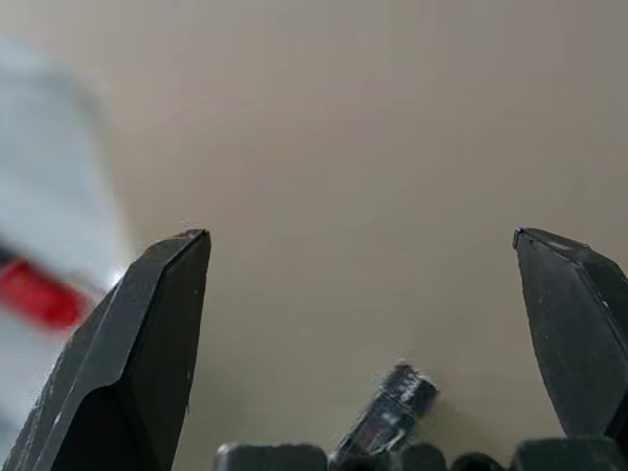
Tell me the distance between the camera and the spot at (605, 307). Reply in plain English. 8.5cm, roughly.
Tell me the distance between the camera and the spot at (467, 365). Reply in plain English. 18.7cm, roughly.
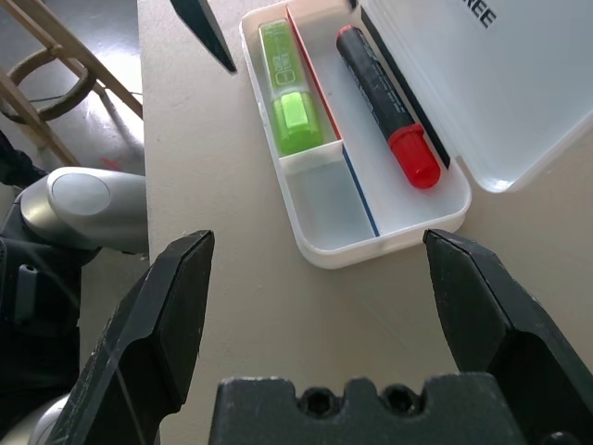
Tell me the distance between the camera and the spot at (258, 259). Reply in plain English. 19.0cm, roughly.
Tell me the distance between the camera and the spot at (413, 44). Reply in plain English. 20.6cm, roughly.
